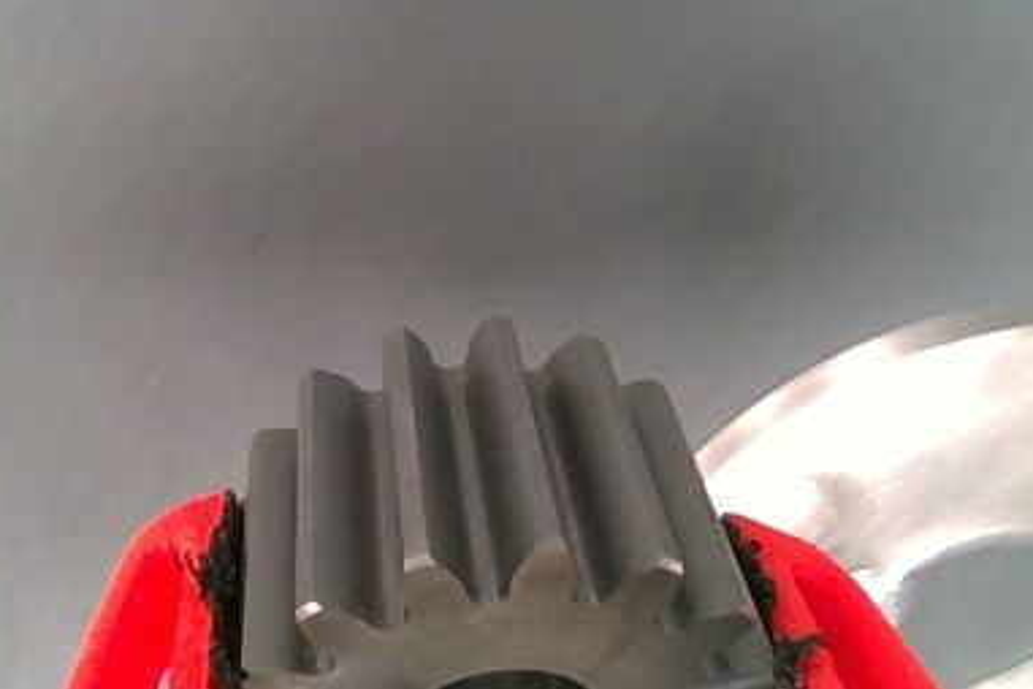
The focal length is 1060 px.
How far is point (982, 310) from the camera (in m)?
0.17
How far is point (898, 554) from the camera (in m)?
0.18
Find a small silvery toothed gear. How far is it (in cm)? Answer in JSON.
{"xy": [502, 644], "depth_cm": 7.4}
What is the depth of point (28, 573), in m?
0.19
